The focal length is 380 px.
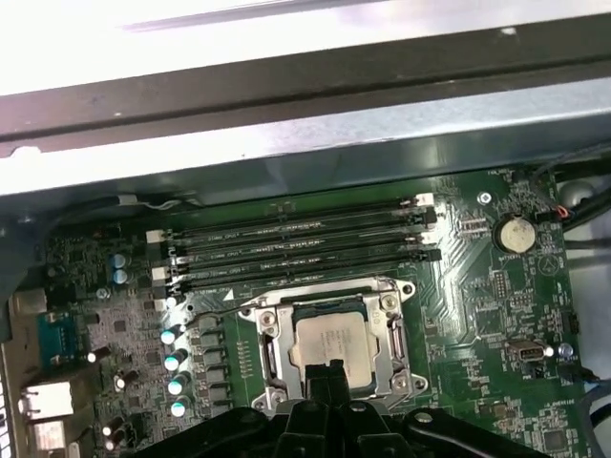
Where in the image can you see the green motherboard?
[477, 324]

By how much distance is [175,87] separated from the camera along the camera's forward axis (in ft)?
0.228

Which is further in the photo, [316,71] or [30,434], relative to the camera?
[30,434]

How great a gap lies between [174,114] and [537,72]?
0.068 metres

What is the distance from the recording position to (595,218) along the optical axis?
0.236m

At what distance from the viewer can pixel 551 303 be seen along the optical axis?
0.721 feet

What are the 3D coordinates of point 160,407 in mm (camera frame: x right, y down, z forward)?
(-83, 102, 219)

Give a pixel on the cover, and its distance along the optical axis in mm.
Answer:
(271, 343), 214 mm

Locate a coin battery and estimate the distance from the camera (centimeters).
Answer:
(517, 233), 21.4 centimeters

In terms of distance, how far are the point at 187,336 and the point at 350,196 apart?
12.4cm

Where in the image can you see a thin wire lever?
(217, 313)

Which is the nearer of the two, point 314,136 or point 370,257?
point 314,136

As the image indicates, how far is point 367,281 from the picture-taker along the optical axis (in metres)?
0.217

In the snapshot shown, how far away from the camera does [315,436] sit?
0.305 feet

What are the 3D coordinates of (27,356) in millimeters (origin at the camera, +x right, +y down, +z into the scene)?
(-146, 65, 198)

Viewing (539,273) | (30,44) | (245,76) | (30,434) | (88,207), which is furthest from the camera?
(30,44)

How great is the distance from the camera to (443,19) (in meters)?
0.242

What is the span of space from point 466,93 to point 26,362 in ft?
0.774

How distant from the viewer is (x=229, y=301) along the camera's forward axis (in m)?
0.220

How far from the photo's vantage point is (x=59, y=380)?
0.634 ft

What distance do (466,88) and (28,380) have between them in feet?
0.785
